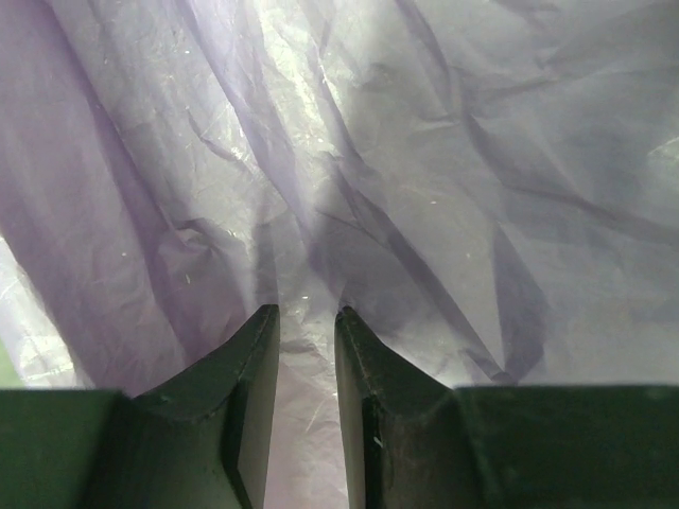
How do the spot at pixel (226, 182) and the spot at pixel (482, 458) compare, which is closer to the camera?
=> the spot at pixel (482, 458)
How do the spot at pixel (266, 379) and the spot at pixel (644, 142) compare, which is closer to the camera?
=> the spot at pixel (644, 142)
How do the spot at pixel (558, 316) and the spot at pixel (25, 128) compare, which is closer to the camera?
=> the spot at pixel (558, 316)
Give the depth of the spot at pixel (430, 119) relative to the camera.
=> 9.4 centimetres
